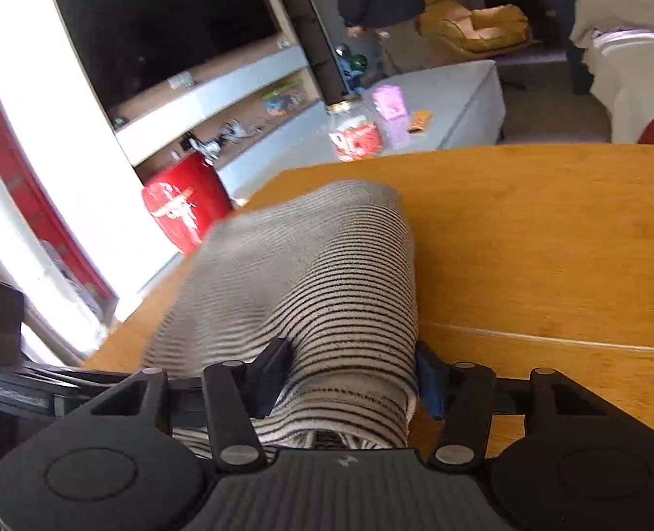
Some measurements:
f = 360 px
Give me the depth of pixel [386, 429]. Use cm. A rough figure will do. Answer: About 10 centimeters.
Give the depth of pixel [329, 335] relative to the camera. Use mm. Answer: About 115 millimeters.
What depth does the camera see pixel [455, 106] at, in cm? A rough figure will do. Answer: About 90 centimeters.
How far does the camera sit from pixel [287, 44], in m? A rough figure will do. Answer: About 2.56 meters.
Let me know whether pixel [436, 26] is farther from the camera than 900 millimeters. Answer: Yes.
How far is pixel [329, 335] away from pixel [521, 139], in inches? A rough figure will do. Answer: About 69 inches.
